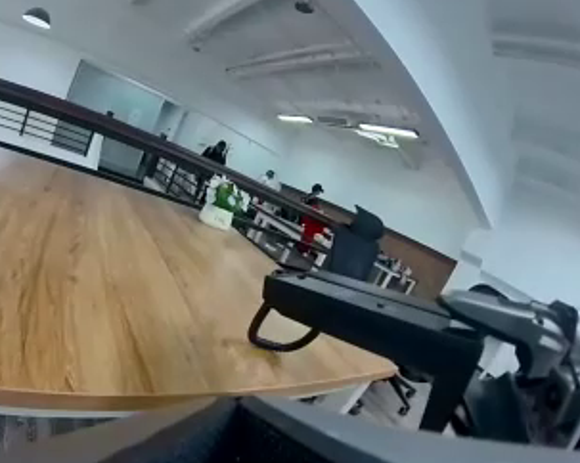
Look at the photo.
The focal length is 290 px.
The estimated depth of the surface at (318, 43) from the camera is 389 centimeters.
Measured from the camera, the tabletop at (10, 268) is 26 centimeters away.
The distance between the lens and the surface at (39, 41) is 332 centimeters.
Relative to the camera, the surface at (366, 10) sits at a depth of 151 centimeters.
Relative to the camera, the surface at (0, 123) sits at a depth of 329 centimeters.
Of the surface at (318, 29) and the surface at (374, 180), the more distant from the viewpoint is the surface at (374, 180).
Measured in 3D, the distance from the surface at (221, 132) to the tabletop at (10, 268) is 590 centimeters.
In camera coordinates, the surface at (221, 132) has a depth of 569 centimeters.
